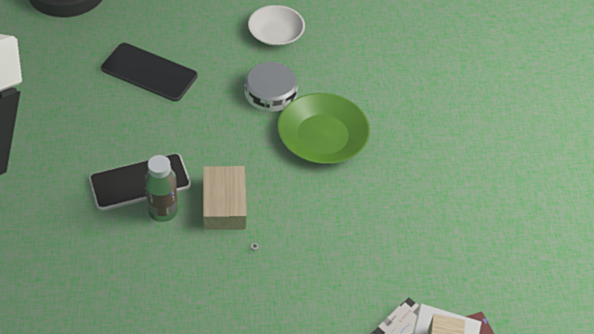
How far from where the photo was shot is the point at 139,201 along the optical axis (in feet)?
4.316

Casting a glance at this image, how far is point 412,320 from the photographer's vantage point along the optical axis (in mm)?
1206

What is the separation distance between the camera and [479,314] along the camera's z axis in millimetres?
1163

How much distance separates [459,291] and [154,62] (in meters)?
0.616

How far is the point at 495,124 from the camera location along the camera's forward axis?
145.7 centimetres

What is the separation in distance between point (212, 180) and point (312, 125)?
206 millimetres

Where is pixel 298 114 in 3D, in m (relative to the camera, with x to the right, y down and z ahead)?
(0.003, -0.083, 1.428)

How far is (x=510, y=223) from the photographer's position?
134.0cm

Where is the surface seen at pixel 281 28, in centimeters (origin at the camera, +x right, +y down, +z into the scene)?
(-2.7, -24.1, 155.4)

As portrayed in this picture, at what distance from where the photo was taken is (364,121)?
1416 mm

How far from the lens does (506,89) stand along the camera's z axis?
1.506m

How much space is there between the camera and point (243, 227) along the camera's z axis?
51.05 inches

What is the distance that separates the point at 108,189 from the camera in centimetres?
131.8

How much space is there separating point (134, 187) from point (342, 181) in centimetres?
31.2

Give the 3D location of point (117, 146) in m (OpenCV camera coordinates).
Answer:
(-0.277, -0.032, 1.378)
